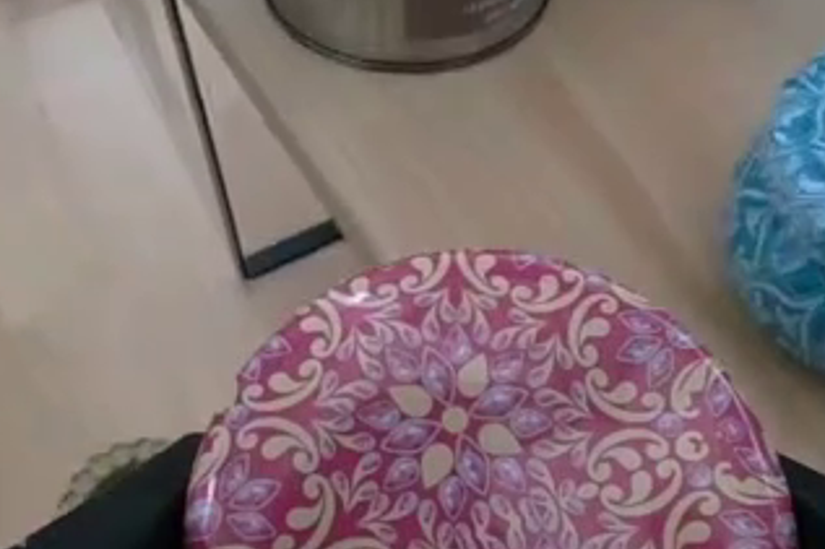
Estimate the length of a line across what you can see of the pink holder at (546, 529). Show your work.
Physical size ≈ 5.9 cm
Edge pixels: (188, 529), (795, 529)
Size in the image = 795 - 188 = 607 px
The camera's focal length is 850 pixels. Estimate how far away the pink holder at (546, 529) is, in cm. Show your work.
Depth = focal length × physical size / size in the image = 850 × 5.9 / 607 = 8.3 cm
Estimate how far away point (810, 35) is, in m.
0.214
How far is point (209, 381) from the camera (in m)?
0.327
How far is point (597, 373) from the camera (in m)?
0.088
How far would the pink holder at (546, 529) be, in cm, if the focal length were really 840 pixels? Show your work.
Depth = focal length × physical size / size in the image = 840 × 5.9 / 607 = 8.2 cm
